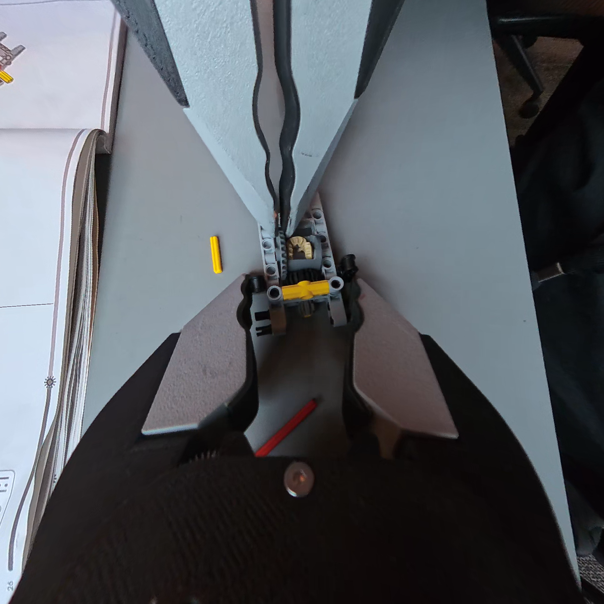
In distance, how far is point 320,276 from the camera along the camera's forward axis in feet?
0.47

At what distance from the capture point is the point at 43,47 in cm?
18.8

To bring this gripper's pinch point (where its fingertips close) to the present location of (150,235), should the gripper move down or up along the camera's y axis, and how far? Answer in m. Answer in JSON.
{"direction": "up", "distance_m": 0.027}

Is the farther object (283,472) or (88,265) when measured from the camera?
(88,265)

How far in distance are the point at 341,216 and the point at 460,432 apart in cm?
13.5

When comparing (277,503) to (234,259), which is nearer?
(277,503)

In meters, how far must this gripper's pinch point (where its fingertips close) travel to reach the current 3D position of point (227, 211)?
0.07

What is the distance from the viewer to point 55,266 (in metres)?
0.14

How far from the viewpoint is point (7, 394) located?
13.2cm

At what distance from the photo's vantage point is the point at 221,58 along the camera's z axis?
2.94 inches

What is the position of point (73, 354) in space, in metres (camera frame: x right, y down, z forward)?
(-0.125, 0.028, 0.138)

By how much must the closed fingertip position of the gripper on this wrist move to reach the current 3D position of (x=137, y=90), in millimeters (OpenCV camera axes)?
(-120, -140, 33)

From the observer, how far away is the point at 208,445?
65 mm

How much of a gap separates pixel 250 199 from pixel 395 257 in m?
0.10

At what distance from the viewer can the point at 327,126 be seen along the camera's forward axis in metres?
0.09

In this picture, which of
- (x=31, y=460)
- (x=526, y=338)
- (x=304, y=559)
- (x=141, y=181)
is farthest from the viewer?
(x=141, y=181)

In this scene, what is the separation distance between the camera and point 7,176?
0.15 m

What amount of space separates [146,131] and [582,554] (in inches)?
20.70

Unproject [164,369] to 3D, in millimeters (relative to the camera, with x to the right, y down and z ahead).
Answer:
(-42, 21, 78)

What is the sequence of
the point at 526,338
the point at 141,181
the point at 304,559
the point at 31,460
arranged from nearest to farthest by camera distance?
the point at 304,559, the point at 31,460, the point at 526,338, the point at 141,181

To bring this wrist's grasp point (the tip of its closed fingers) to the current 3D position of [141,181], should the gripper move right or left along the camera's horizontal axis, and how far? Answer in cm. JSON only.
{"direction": "left", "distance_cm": 10.6}

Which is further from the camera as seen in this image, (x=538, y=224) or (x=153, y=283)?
(x=538, y=224)

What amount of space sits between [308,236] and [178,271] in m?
0.08

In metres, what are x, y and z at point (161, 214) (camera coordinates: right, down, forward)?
(-0.090, -0.056, 0.163)

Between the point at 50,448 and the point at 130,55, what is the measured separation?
10.61 inches

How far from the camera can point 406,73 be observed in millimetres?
192

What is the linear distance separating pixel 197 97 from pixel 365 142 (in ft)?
0.44
